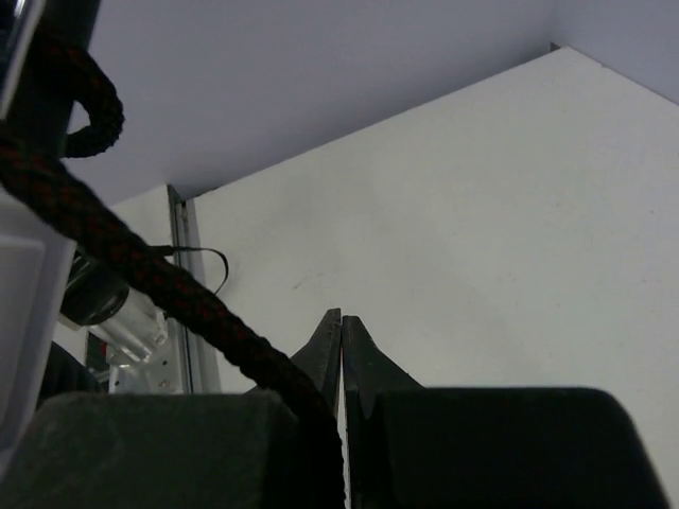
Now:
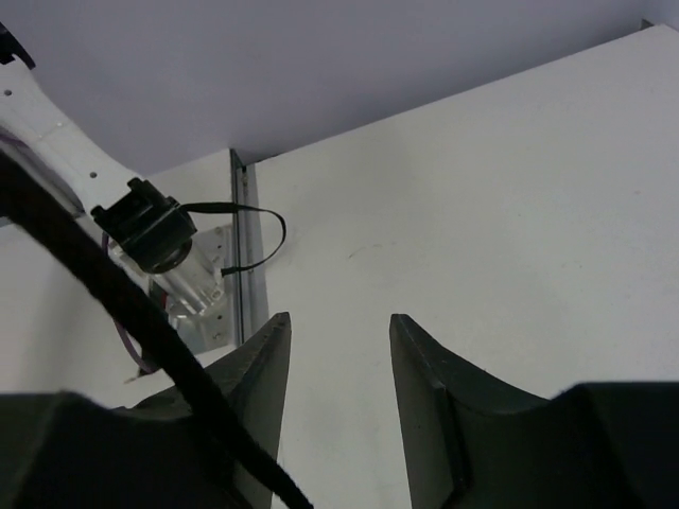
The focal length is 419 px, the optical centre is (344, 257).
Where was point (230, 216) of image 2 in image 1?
[171, 257]
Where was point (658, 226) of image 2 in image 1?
[578, 236]
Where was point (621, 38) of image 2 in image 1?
[533, 60]
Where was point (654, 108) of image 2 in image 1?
[566, 125]
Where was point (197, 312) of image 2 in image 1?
[141, 359]
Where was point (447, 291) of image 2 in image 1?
[391, 315]
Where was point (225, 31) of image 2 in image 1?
[151, 69]
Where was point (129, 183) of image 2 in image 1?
moved
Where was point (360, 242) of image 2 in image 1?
[304, 272]
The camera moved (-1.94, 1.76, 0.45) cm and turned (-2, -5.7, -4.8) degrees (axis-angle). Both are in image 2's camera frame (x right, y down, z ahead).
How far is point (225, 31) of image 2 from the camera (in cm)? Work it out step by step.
Match in image 1: (151, 69)
Lens distortion: small
Corrected for the turn = (151, 69) rotated by (2, 5.7, 4.8) degrees = (213, 45)
Shift in y = 45 - 31 = 14 px
Pixels from centre = 45 - 257 = -212 px
Depth = (focal length * move down - pixels from centre * move ahead) / shift = (419 * 1.76 - (-212) * 0.45) / 14 = (737.44 - (-95.4)) / 14 = 832.84 / 14 = 59.5 cm
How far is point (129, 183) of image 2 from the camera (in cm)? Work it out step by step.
Match in image 1: it moved, so can't triangulate
Depth by eye: about 41.1 cm
